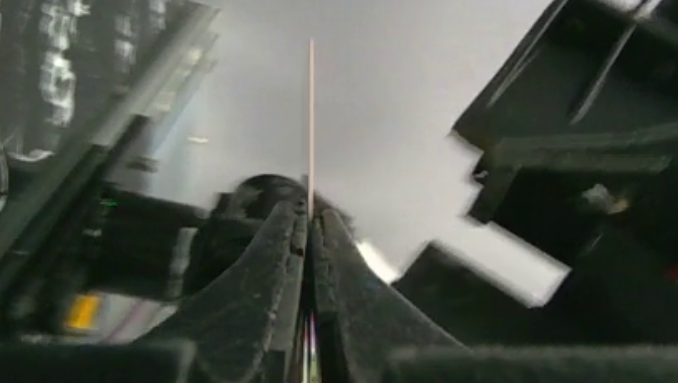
closer to camera (the point at (x=45, y=322) vs the hairline at (x=310, y=140)) = point at (x=45, y=322)
distance from camera to the point at (x=567, y=96) (centimeters) = 20.9
nearer of the point at (x=261, y=48) and the point at (x=610, y=150) = point at (x=610, y=150)
